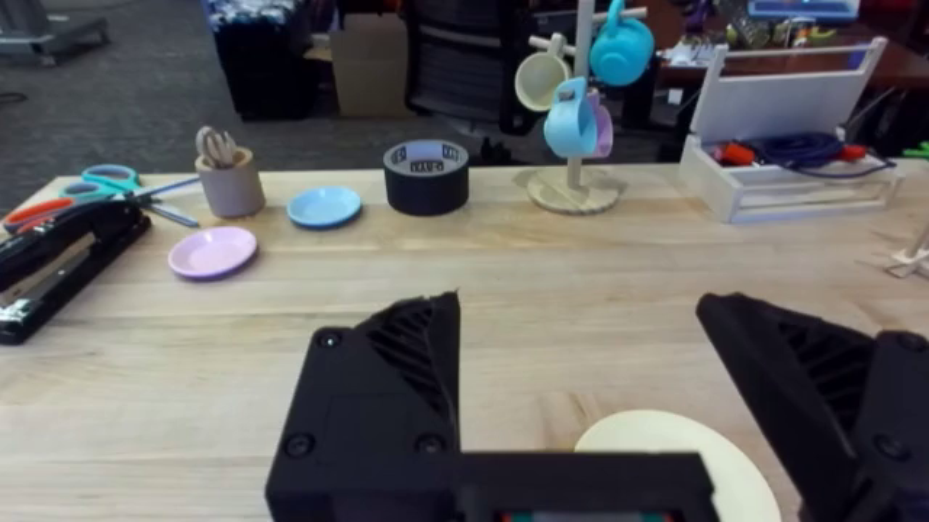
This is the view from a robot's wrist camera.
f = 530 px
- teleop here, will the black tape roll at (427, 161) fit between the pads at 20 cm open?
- Yep.
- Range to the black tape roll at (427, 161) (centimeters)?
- 59.0 cm.
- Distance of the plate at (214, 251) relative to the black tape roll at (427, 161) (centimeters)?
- 23.9 cm.
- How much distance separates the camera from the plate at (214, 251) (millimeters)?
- 515 mm.
